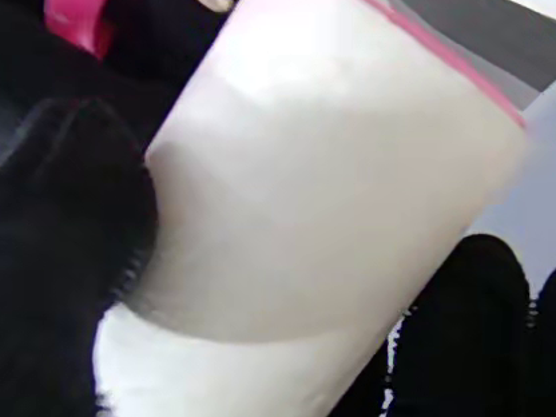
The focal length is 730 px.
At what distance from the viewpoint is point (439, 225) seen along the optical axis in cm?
10.2

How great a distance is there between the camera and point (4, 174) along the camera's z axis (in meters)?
0.088

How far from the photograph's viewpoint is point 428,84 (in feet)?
0.315

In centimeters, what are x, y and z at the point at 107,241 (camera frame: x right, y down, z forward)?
(-1.9, 0.4, 8.6)

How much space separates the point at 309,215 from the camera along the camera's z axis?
10.1 cm

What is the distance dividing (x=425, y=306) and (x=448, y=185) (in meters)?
0.022

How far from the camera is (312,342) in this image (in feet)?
0.345

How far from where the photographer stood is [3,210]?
0.270 ft

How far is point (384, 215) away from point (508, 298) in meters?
0.027

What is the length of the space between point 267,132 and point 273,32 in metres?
0.013

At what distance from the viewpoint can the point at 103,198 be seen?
0.293 feet

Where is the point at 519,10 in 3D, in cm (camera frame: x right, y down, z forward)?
(23.1, -18.6, 70.4)

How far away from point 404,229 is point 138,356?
0.042 m

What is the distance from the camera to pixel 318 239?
3.99 inches

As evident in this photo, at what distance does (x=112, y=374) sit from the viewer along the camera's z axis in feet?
0.350

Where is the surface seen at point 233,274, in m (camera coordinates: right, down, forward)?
(-0.006, 0.010, 0.104)
